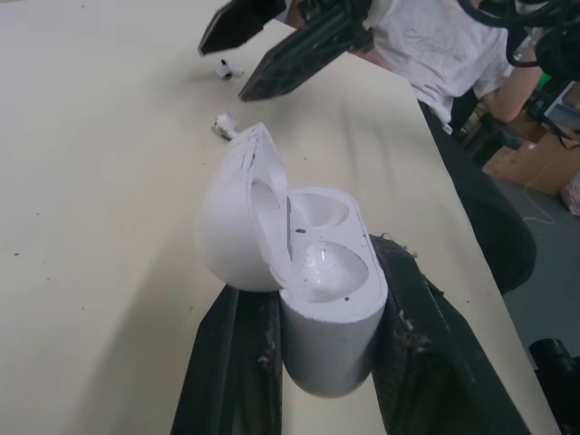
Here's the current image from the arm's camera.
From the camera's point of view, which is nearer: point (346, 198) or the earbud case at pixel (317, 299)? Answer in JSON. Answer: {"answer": "earbud case at pixel (317, 299)"}
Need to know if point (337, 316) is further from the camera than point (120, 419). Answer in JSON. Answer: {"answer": false}
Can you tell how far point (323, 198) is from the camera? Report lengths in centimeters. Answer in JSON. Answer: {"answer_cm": 9.2}
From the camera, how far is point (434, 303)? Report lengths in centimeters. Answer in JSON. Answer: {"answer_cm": 6.3}
